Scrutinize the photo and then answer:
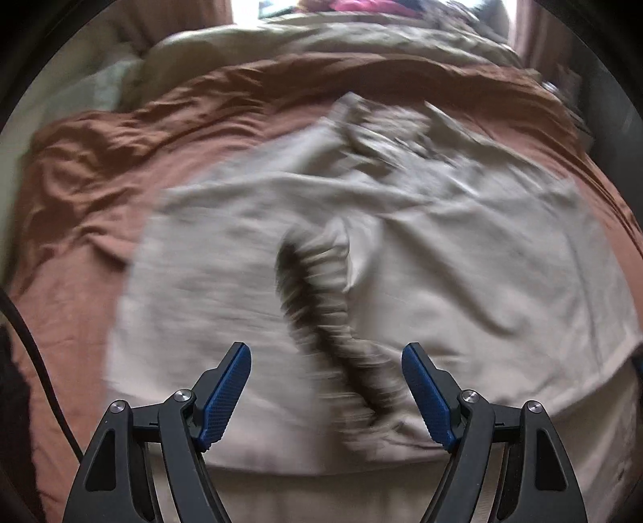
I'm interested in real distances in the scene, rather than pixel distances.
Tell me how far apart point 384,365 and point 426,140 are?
28.8 centimetres

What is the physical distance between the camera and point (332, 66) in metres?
0.34

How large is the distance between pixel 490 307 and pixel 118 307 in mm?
328

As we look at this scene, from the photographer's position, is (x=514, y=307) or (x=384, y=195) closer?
(x=514, y=307)

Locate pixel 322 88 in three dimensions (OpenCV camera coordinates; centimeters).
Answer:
(-0.1, -34.7, 35.5)

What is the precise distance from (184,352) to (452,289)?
20.5 centimetres

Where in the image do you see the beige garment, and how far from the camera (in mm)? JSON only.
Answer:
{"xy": [402, 249], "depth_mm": 190}

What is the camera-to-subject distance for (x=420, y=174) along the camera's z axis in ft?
0.78

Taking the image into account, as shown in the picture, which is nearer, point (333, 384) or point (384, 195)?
point (333, 384)

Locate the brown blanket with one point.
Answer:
(120, 169)

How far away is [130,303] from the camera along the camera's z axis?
181mm

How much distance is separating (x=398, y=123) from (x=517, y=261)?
24.5 cm

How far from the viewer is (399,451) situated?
0.12 m

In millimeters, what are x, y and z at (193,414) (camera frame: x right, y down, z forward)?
(-44, 46, 66)

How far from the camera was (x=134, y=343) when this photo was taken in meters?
0.16

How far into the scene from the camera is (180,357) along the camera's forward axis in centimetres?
15.5

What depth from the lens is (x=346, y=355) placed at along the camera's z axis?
128 millimetres

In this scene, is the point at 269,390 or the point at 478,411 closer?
the point at 478,411

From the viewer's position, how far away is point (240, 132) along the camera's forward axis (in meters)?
0.33
